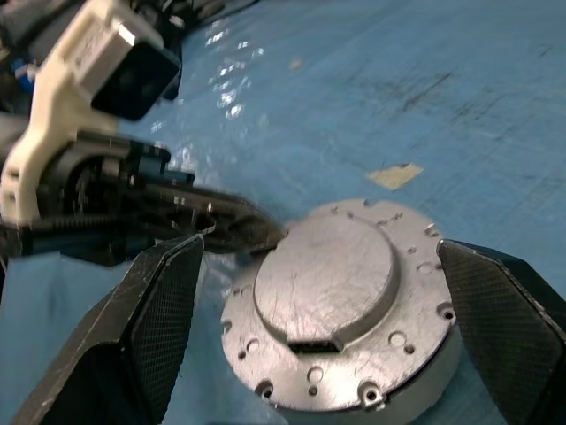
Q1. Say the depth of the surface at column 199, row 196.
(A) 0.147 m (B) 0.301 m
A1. (A)

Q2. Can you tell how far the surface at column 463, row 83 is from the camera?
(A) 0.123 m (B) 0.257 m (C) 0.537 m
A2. (B)

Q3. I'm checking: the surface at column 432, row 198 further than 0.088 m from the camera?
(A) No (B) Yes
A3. (B)

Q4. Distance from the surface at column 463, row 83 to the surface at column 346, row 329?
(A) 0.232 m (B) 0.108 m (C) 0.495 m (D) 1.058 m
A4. (A)

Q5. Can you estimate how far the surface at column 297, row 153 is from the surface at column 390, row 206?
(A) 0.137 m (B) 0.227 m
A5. (A)

